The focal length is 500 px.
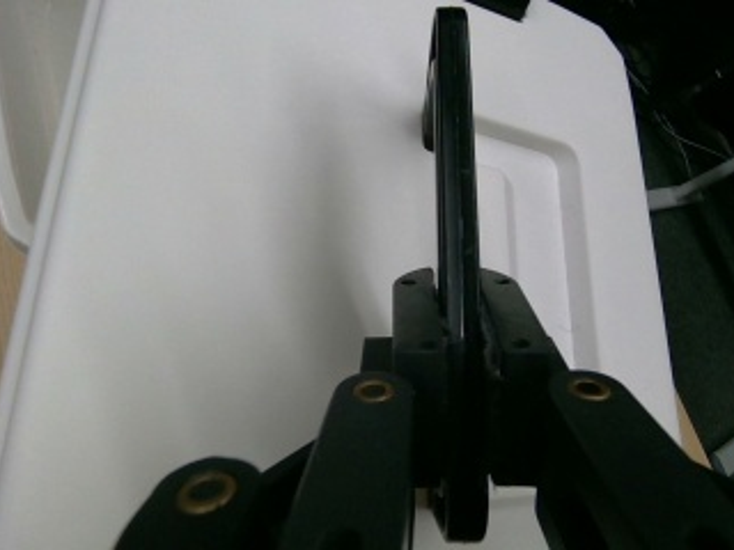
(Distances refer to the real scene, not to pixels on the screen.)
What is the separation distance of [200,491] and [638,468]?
0.161 feet

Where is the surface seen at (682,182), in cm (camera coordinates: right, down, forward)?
(103.9, -30.6, 155.1)

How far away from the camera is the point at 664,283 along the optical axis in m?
1.38

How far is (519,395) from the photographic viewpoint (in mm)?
76

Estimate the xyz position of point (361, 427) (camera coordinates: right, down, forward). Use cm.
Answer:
(-0.1, 1.9, 6.4)

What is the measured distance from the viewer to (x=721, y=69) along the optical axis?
1.52 m

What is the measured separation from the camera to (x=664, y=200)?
147.3 cm

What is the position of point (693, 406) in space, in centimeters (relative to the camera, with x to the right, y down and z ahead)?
(88.7, 35.9, 127.4)

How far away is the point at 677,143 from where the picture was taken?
5.270ft

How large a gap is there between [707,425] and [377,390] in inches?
61.53

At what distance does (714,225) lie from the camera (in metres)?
1.56

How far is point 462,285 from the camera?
0.09 metres

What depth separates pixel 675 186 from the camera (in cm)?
152.0

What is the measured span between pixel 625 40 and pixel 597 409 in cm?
204.2

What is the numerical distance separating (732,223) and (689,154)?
0.28 meters

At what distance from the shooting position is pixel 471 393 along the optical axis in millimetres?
86
